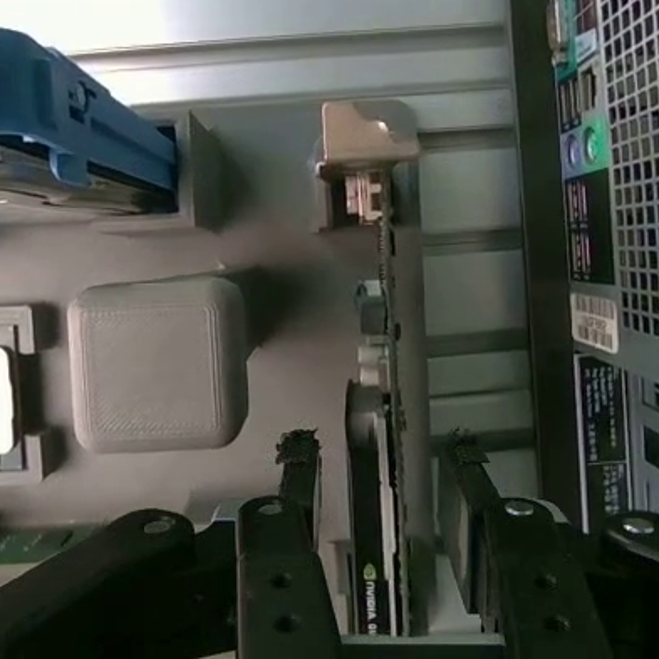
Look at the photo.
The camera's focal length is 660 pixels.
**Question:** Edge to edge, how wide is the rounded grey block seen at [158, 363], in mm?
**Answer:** 30 millimetres

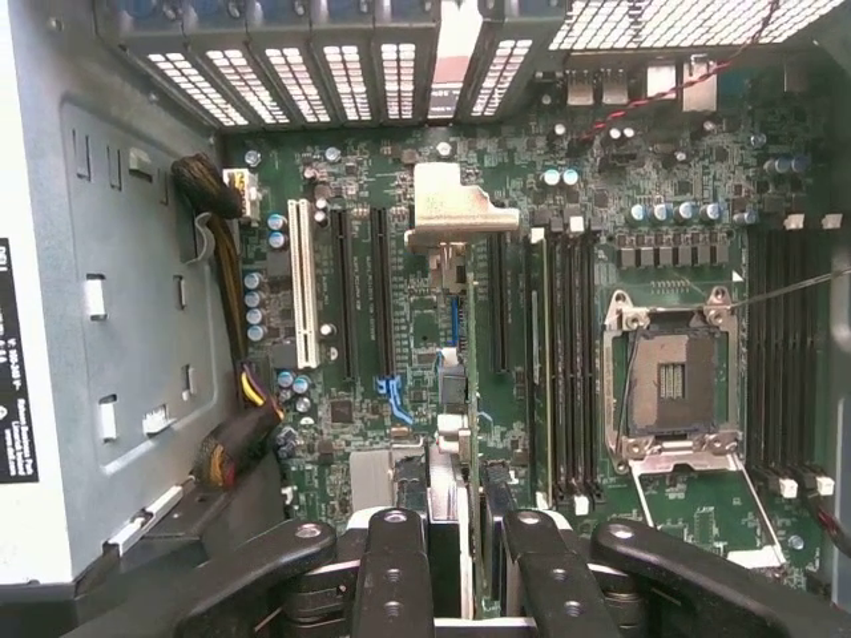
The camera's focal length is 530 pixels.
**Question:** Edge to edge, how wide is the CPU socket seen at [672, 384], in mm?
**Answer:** 77 millimetres

